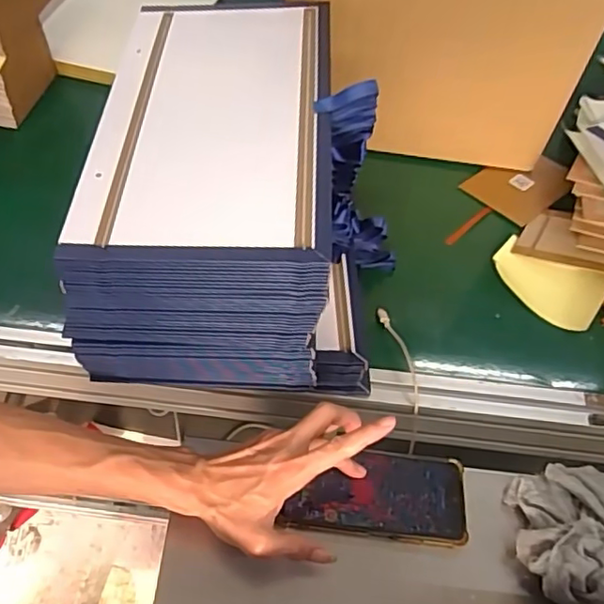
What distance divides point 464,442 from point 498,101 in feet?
1.420

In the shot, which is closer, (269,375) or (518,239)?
(269,375)

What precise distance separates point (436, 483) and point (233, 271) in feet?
0.889

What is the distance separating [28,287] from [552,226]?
0.651m

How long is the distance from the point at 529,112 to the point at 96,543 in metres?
1.079

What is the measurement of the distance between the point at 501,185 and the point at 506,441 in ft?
1.217

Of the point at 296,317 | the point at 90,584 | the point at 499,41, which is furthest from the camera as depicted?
the point at 90,584

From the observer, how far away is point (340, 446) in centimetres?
46.4

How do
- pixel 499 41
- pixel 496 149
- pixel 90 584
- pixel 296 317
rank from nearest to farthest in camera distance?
1. pixel 296 317
2. pixel 499 41
3. pixel 496 149
4. pixel 90 584

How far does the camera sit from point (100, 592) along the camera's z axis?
1.096 m

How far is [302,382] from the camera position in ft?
1.754

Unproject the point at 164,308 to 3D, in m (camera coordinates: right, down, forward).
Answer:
(-0.113, 0.006, 0.476)

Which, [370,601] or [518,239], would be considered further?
[518,239]

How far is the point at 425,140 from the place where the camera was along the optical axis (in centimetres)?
85.6

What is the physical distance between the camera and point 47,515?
3.846 feet

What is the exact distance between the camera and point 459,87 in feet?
2.631

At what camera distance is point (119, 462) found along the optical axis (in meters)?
0.443

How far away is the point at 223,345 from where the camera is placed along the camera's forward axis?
50.3cm

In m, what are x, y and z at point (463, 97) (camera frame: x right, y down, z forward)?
(0.202, -0.257, 0.809)

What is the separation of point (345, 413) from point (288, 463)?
2.77 inches

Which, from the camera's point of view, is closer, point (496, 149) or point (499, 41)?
point (499, 41)

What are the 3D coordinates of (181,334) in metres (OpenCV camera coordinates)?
(-0.103, 0.029, 0.495)

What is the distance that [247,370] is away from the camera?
52.5cm
